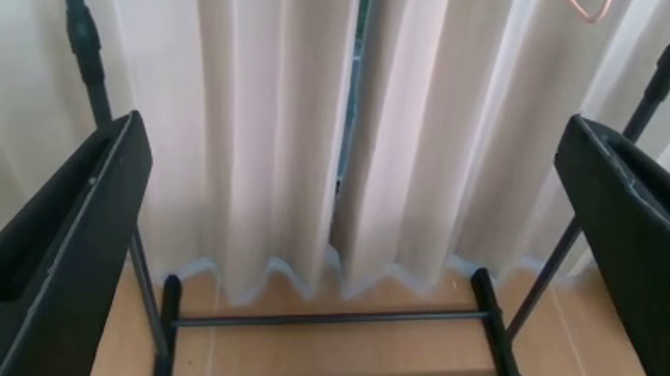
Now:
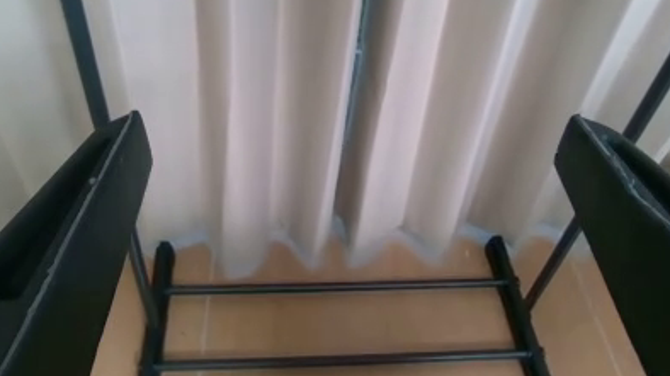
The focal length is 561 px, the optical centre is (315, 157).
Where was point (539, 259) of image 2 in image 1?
[521, 291]
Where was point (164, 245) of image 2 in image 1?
[171, 278]
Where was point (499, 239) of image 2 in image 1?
[484, 271]
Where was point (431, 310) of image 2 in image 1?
[420, 340]
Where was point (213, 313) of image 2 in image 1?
[218, 344]
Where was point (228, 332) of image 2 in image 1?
[232, 362]
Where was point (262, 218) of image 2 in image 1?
[263, 254]
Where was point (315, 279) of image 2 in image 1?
[313, 311]
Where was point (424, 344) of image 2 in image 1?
[413, 373]
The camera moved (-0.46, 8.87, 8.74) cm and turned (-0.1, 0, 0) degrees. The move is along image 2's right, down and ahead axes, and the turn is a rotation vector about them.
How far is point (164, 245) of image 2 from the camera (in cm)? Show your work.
In image 1: (171, 278)
Lens distortion: small
Corrected for the turn = (171, 278) rotated by (0.1, 0, 0) degrees = (171, 277)
Shift in y = 277 − 245 = 32 px
Pixels from centre = 277 − 157 = 120 px
Depth = (focal length × move down − pixels from centre × move ahead) ÷ shift = (561 × 8.87 − 120 × 8.74) ÷ 32 = (4976.07 − 1048.8) ÷ 32 = 3927.27 ÷ 32 = 122.7 cm
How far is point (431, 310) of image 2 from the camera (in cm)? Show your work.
In image 1: (420, 340)
Lens distortion: small
Corrected for the turn = (420, 340) rotated by (0.1, 0, 0) degrees = (420, 339)
Shift in y = 339 − 310 = 29 px
Pixels from centre = 339 − 157 = 182 px
Depth = (focal length × move down − pixels from centre × move ahead) ÷ shift = (561 × 8.87 − 182 × 8.74) ÷ 29 = (4976.07 − 1590.68) ÷ 29 = 3385.39 ÷ 29 = 116.7 cm
